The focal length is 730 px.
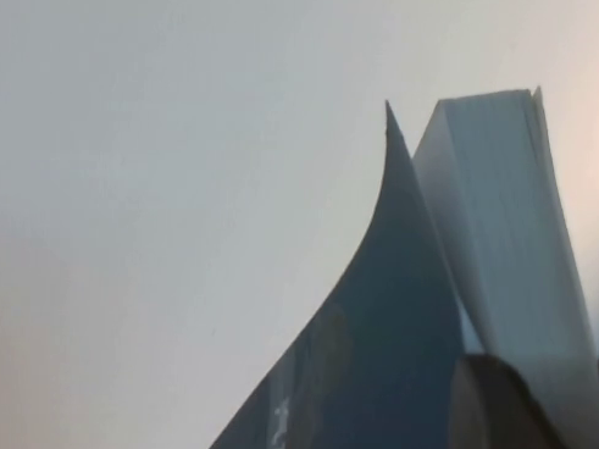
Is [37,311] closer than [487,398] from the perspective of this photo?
No

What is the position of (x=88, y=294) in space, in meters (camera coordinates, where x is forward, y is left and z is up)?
(0.430, 0.125, -0.042)

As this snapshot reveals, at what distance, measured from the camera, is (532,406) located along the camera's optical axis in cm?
9.3

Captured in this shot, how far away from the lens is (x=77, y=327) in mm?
442

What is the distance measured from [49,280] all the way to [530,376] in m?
0.351

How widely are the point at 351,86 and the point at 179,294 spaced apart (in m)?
0.166

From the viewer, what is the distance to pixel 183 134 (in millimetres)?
383

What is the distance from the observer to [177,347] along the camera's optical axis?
0.480 metres

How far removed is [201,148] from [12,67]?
104mm

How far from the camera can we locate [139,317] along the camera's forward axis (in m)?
0.455

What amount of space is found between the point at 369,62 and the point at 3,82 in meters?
0.186

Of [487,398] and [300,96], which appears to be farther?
[300,96]

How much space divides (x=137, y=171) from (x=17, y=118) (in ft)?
0.219

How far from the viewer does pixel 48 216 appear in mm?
384

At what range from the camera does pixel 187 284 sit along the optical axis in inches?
17.78

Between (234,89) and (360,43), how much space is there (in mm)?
71

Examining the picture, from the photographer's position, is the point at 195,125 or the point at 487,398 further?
the point at 195,125

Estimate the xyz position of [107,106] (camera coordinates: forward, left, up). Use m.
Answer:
(0.357, 0.094, 0.058)

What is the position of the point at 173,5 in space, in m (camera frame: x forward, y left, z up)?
(0.344, 0.059, 0.103)

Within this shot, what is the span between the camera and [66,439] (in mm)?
494

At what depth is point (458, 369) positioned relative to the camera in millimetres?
108
